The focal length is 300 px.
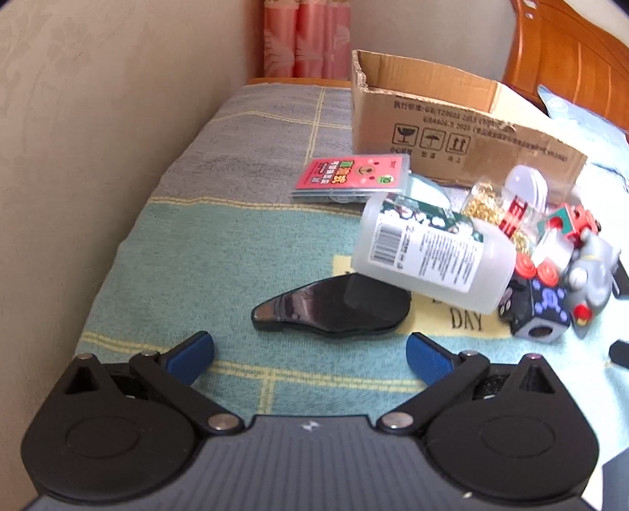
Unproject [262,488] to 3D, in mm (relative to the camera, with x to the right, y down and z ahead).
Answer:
(-9, 41, 39)

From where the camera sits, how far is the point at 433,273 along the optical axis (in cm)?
13.7

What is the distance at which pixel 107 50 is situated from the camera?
14.6cm

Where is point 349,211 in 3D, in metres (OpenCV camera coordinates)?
(0.026, -0.033, 0.220)

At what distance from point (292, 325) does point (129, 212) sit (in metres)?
0.193

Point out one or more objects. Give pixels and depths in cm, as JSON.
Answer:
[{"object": "red card case", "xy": [354, 178], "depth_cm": 20.9}, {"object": "white labelled bottle", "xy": [429, 252], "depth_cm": 13.5}, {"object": "open cardboard box", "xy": [465, 141], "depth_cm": 21.3}, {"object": "black glossy case", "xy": [334, 311], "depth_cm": 15.1}, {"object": "beige wall", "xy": [95, 137], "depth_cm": 16.9}]

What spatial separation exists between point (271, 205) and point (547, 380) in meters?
0.204

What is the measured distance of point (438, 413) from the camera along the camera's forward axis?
0.203 feet

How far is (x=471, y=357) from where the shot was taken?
0.286ft

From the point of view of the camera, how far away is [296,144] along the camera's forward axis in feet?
0.916

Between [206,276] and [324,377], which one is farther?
[206,276]

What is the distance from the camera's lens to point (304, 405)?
12.9cm

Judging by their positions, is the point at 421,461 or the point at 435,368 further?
the point at 435,368

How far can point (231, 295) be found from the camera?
16.8 cm

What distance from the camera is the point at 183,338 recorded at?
0.486ft

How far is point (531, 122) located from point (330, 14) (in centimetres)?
49.0

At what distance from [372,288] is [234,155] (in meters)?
0.184

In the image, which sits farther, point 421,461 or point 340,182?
point 340,182
